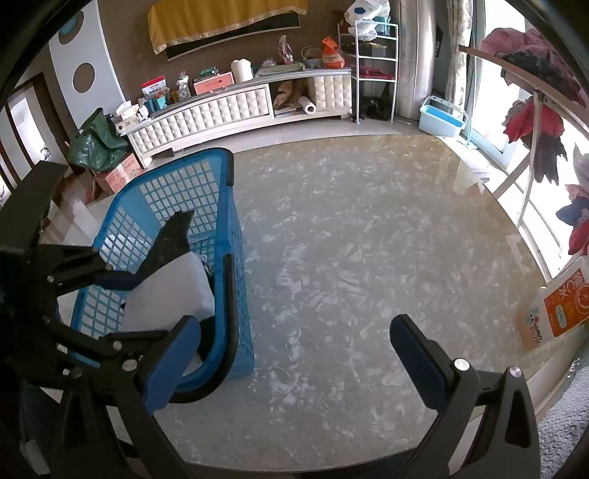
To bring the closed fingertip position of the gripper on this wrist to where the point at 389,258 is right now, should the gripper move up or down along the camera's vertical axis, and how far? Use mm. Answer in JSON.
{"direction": "up", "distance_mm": 27}

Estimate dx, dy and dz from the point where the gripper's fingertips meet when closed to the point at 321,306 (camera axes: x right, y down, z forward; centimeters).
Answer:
(2.7, 2.7, 12.3)

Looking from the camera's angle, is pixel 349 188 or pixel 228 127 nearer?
pixel 349 188

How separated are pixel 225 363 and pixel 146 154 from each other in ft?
6.10

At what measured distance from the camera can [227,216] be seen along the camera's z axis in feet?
0.56

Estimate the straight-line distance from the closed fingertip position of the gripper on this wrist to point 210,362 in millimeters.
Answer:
58

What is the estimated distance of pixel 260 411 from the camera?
0.19m

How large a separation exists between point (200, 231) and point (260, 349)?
19.6 cm

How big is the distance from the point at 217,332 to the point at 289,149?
43.5 cm

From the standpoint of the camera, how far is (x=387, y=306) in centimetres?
24.4

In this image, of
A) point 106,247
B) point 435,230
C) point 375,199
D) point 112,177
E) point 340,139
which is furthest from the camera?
point 112,177

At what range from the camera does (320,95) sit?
1282 millimetres

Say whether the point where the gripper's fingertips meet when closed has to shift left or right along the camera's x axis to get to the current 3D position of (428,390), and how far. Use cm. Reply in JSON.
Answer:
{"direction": "right", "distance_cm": 4.8}

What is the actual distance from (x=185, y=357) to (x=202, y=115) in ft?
5.33

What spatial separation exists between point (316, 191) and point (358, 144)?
193 mm

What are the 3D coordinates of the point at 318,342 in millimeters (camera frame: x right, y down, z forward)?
(23, 97, 227)

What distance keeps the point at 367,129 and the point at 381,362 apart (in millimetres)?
1537

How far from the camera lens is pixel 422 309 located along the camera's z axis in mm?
235

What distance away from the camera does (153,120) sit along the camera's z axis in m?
1.14

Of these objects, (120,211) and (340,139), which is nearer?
(120,211)

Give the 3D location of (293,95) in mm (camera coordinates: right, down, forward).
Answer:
(-24, -1182, 1425)

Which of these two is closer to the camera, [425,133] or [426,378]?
[426,378]

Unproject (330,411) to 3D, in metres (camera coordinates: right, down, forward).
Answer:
(0.034, 0.160, 0.182)

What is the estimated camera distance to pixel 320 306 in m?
0.25

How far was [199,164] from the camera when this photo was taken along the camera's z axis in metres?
0.25

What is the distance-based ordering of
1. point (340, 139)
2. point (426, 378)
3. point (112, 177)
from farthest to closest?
point (112, 177), point (340, 139), point (426, 378)

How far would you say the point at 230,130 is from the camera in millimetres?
1377
